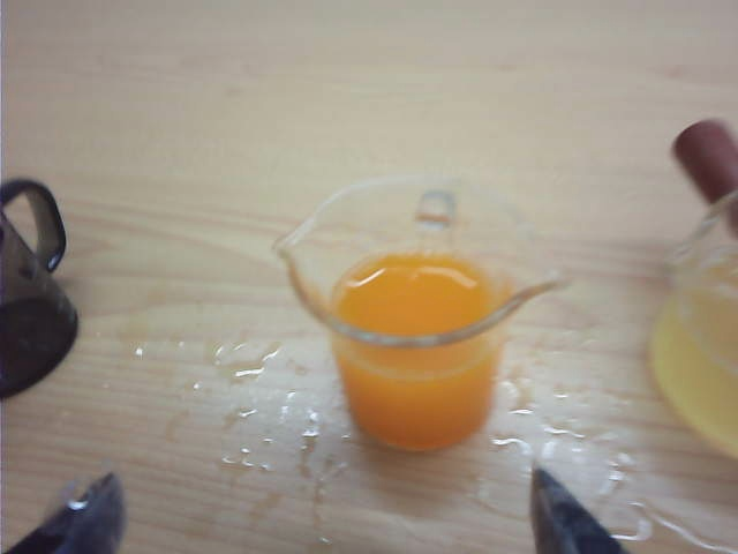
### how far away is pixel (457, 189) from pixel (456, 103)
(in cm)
7.8

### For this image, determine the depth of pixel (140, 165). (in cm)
27.6

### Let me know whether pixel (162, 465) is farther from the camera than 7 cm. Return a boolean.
true

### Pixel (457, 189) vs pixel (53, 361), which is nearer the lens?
pixel (53, 361)

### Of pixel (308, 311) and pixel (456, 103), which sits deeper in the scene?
pixel (456, 103)

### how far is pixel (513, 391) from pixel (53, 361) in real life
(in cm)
16.0

